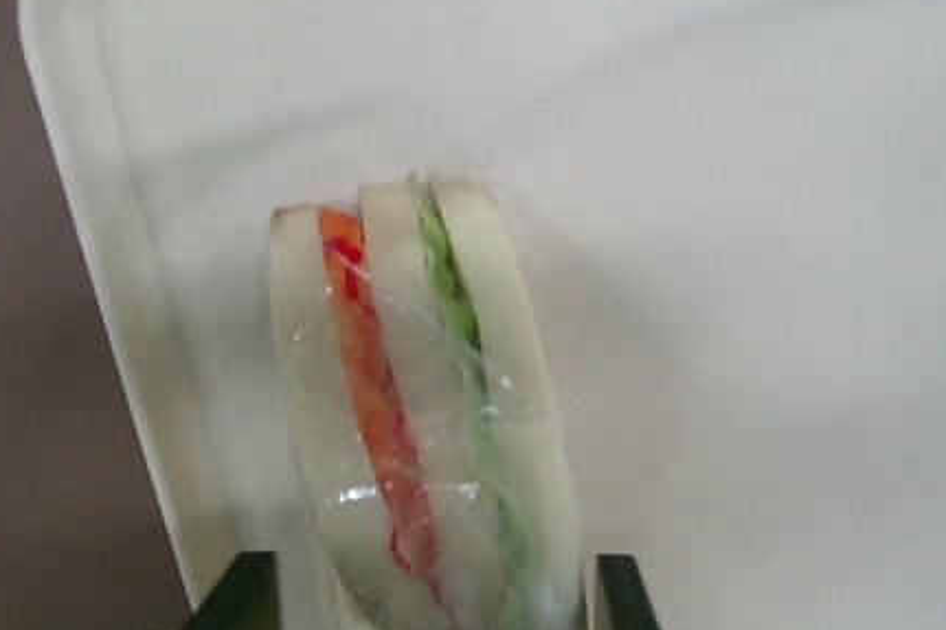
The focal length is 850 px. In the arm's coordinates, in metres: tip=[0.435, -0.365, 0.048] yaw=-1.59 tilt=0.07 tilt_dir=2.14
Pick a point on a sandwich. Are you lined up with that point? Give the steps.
Sandwich: pixel (429, 503)
Going straight down, the gripper lands at: (440, 589)
Offset right in the picture ≈ 0.000 m
Offset up in the picture ≈ 0.023 m
Picture right, in the arm's axes = (cos(yaw), sin(yaw)) = (cos(-1.59), sin(-1.59)) = (-0.019, -1.000)
Picture up, in the arm's axes = (-sin(yaw), cos(yaw)) = (1.000, -0.019)
Move = offset right × picture right + offset up × picture up = 0.000 × (-0.019, -1.000) + 0.023 × (1.000, -0.019) = (0.023, 0.000) m
New position = tip + move = (0.435, -0.365) + (0.023, 0.000) = (0.458, -0.365) m
Distance to move = √(0.023² + 0.000²) = 0.023 m
Lined up (within 0.02 m)? 0.023 ≥ 0.02, so no
